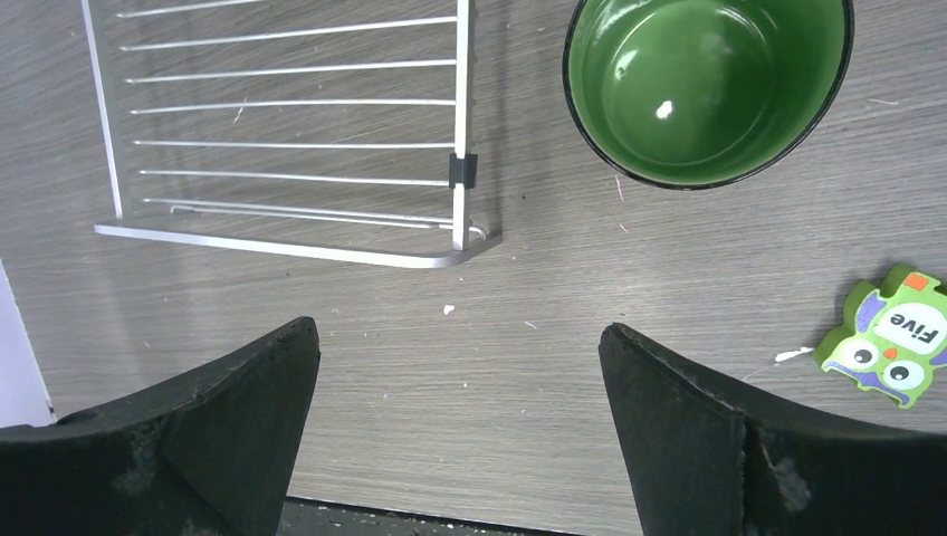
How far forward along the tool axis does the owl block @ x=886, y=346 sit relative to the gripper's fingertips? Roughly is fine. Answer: The forward offset of the owl block @ x=886, y=346 from the gripper's fingertips along the gripper's axis is 0.05 m.
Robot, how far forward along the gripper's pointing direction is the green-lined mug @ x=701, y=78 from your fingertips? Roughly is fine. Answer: In the gripper's forward direction, the gap from the tips to the green-lined mug @ x=701, y=78 measures 0.18 m.
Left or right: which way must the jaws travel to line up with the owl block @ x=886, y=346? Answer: For alignment with the owl block @ x=886, y=346, the direction of travel is right.
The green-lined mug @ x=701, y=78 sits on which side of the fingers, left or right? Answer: To reach the green-lined mug @ x=701, y=78, the hand has to go right.
